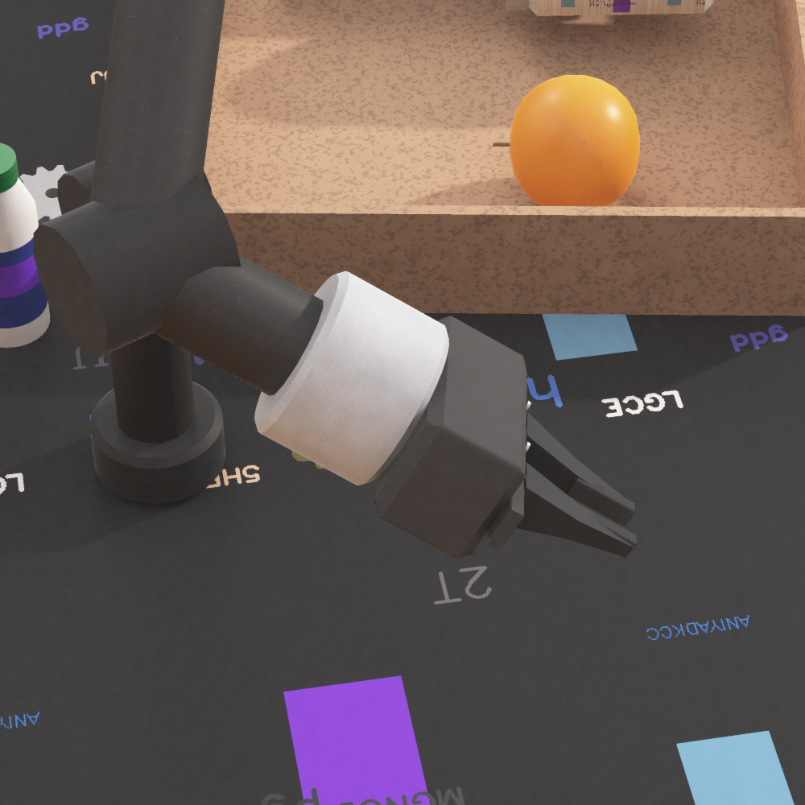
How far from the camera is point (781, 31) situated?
5.835 ft

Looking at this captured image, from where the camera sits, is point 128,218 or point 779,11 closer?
point 128,218

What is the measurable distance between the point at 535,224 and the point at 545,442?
18.60 inches

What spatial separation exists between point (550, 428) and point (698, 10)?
0.35 m

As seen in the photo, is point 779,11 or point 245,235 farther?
point 779,11

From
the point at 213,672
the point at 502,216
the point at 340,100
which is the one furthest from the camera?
the point at 340,100

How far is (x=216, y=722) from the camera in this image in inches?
54.99

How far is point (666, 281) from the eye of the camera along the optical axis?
1.59m

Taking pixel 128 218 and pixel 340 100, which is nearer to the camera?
pixel 128 218

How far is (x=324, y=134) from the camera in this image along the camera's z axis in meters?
1.73

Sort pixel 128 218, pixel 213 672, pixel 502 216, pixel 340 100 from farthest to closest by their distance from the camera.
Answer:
pixel 340 100 → pixel 502 216 → pixel 213 672 → pixel 128 218

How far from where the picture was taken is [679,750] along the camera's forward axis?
4.536ft

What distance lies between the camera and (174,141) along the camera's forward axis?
1049 millimetres

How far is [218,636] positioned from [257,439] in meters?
0.14

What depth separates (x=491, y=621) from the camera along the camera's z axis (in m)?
1.44

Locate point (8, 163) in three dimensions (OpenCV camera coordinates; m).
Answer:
(-0.216, -0.131, 1.525)

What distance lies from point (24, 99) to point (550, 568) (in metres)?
0.51

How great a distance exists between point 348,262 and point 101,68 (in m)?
0.29

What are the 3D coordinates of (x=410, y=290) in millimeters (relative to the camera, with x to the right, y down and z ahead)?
(5, -65, 1603)

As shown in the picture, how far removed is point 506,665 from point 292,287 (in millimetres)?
410

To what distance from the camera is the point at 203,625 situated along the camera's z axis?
144.3 centimetres

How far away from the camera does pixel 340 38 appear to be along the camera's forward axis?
1.80m

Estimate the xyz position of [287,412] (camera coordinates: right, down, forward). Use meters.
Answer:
(-0.043, 0.004, 1.049)
